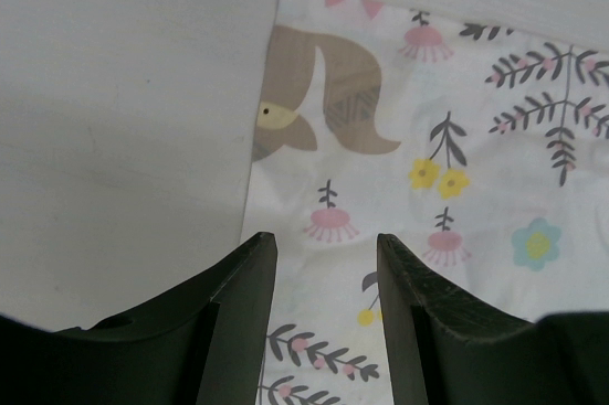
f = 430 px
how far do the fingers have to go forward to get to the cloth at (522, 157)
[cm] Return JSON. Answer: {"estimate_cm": 6.4}
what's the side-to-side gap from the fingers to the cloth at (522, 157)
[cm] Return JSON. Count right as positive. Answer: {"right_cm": 9.5}
